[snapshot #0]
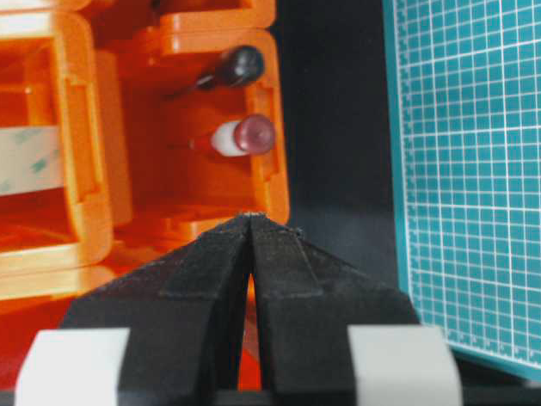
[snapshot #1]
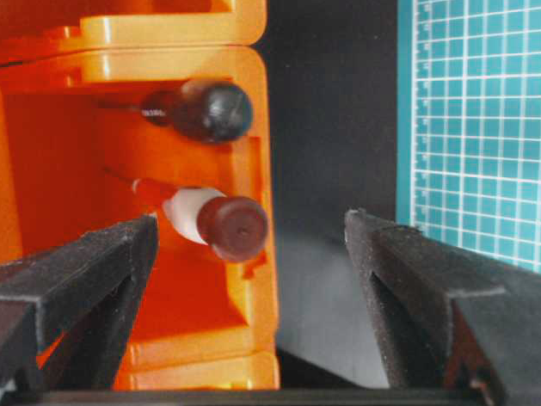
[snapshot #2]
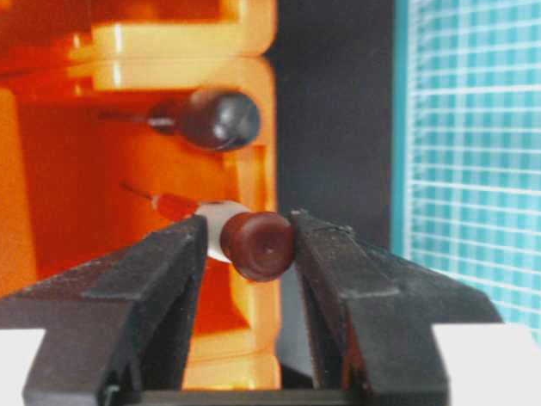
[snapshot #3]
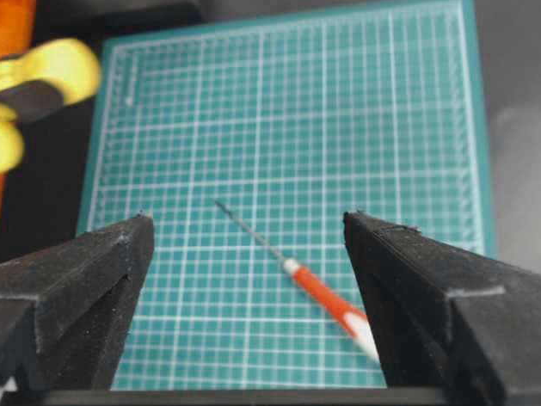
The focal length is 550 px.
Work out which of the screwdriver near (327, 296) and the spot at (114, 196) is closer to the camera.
The screwdriver near (327, 296)
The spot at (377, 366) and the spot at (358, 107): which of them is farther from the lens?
The spot at (358, 107)
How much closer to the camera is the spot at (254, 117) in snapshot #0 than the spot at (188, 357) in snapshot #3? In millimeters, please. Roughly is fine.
116 mm
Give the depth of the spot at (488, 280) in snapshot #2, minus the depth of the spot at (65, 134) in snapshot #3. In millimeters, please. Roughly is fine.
-156 mm
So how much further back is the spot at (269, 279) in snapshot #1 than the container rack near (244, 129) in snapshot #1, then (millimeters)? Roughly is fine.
About 43 mm
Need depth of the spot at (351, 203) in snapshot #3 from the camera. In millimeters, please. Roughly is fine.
About 385 mm
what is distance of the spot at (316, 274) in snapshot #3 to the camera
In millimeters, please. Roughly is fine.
About 374 mm
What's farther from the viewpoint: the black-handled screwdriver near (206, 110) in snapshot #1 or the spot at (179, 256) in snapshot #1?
The spot at (179, 256) in snapshot #1
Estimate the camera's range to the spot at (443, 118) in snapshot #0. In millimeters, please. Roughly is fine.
About 385 mm
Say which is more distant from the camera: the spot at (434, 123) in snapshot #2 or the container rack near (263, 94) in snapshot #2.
The spot at (434, 123) in snapshot #2
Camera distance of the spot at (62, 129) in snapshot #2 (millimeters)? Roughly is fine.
About 307 mm
